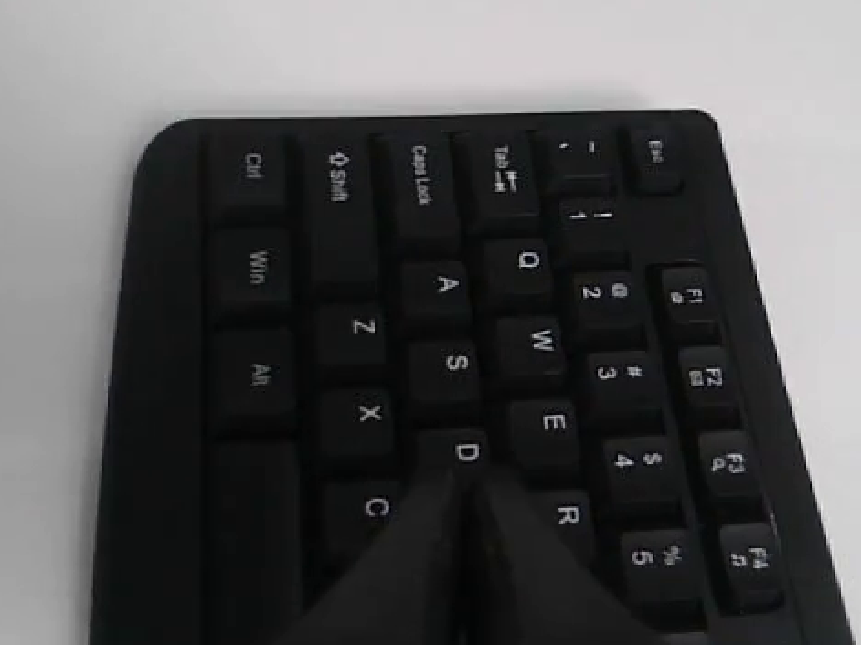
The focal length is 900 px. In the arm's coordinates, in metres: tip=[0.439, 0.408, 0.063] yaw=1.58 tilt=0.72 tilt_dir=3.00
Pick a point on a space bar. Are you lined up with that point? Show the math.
Space bar: at (255, 508)
Going straight down, the gripper lands at: (407, 606)
Gap right in the picture ≈ -0.032 m
Gap up in the picture ≈ 0.016 m
Picture right, in the arm's axes = (cos(yaw), sin(yaw)) = (cos(1.58), sin(1.58)) = (-0.009, 1.000)
Picture up, in the arm's axes = (-sin(yaw), cos(yaw)) = (-1.000, -0.009)
Move = gap right * picture right + gap up * picture up = -0.032 * (-0.009, 1.000) + 0.016 * (-1.000, -0.009) = (-0.016, -0.032) m
Goal = tip + move = (0.439, 0.408) + (-0.016, -0.032) = (0.423, 0.376) m
Distance to move = sqrt((-0.016)^2 + (-0.032)^2) = 0.036 m
Lined up (within 0.02 m)? 0.036 >= 0.02, so no
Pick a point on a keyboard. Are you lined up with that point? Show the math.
Keyboard: at (364, 304)
Going straight down, the gripper lands at: (407, 606)
Gap right in the picture ≈ -0.013 m
Gap up in the picture ≈ 0.060 m
Picture right, in the arm's axes = (cos(yaw), sin(yaw)) = (cos(1.58), sin(1.58)) = (-0.009, 1.000)
Picture up, in the arm's axes = (-sin(yaw), cos(yaw)) = (-1.000, -0.009)
Move = gap right * picture right + gap up * picture up = -0.013 * (-0.009, 1.000) + 0.060 * (-1.000, -0.009) = (-0.060, -0.014) m
Goal = tip + move = (0.439, 0.408) + (-0.060, -0.014) = (0.379, 0.394) m
Distance to move = sqrt((-0.060)^2 + (-0.014)^2) = 0.062 m
Lined up (within 0.02 m)? 0.062 >= 0.02, so no
